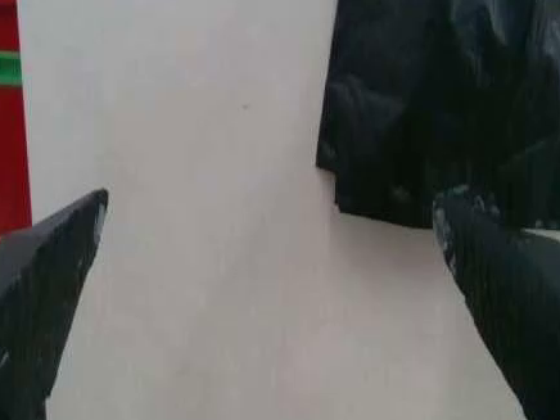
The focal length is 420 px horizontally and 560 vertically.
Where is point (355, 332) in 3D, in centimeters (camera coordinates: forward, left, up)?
(57.9, -9.9, -12.4)

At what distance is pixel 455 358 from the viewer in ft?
1.963

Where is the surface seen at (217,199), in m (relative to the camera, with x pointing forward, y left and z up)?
(0.525, 0.081, 0.010)

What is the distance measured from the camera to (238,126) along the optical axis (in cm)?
50.9

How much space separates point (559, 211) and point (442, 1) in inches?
9.38

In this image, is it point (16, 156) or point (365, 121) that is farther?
point (16, 156)

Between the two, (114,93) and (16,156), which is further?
(16,156)

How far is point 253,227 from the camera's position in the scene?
1.761ft

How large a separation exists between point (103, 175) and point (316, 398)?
0.369 metres

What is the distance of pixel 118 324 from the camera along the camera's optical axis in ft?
1.790

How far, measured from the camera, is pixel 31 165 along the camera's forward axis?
0.496m

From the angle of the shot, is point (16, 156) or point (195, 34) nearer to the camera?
point (195, 34)

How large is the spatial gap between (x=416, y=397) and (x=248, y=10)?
0.451 m

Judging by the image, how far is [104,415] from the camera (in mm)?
569

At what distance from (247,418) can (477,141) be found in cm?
39.7

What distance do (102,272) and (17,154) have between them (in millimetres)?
240

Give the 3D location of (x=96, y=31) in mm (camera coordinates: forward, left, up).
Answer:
(470, 217, 159)

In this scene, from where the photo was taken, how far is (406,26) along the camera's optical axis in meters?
0.461

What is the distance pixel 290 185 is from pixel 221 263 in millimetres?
119

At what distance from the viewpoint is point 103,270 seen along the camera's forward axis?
0.528m

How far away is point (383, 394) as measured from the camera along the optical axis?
1.973 ft
